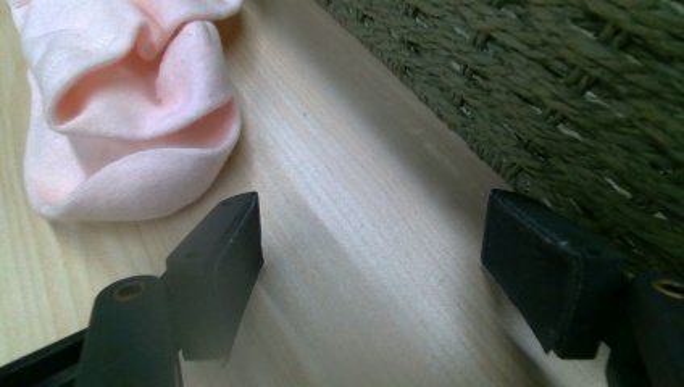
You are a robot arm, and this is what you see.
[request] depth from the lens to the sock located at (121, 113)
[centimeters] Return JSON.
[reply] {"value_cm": 11.4}
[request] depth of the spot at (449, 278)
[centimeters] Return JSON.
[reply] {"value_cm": 10.2}
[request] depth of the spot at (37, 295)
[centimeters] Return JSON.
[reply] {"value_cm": 10.8}
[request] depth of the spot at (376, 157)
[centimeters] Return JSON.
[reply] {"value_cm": 12.2}
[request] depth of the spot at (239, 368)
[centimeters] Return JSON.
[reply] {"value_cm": 9.6}
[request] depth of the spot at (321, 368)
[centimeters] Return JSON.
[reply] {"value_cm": 9.4}
